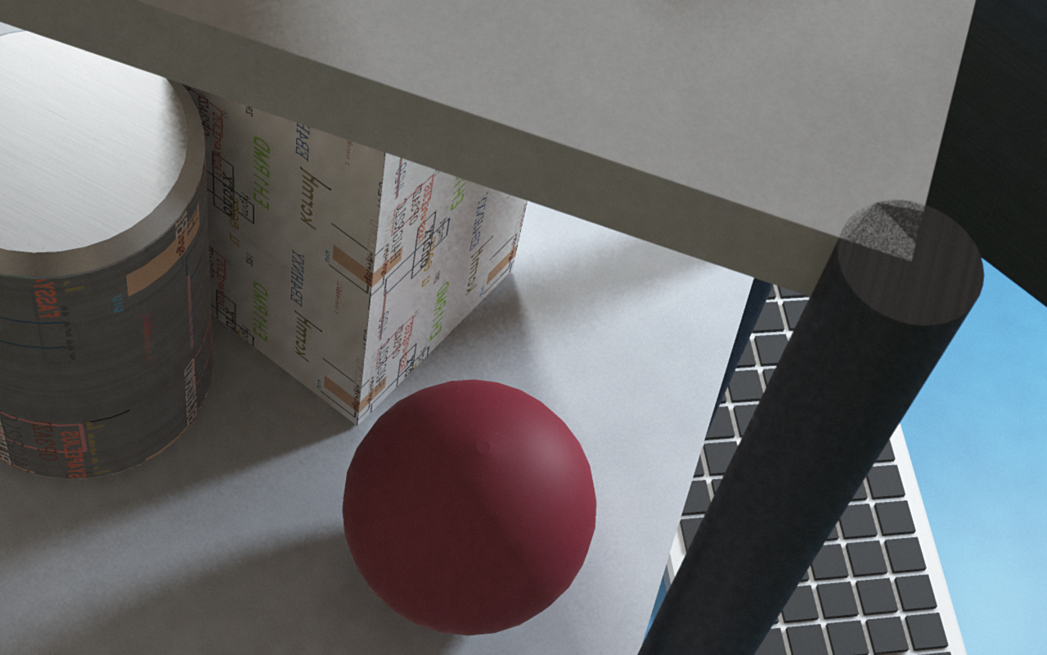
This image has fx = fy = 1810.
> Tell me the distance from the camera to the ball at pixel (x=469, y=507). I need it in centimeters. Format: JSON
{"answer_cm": 44.4}
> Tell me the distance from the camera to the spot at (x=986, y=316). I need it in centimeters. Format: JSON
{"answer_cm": 94.0}
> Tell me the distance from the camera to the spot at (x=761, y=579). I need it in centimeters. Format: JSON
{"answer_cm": 28.3}
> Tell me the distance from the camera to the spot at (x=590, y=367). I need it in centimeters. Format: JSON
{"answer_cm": 54.4}
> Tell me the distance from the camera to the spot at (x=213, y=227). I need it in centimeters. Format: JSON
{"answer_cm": 49.6}
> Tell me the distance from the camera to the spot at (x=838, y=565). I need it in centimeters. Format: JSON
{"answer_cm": 83.4}
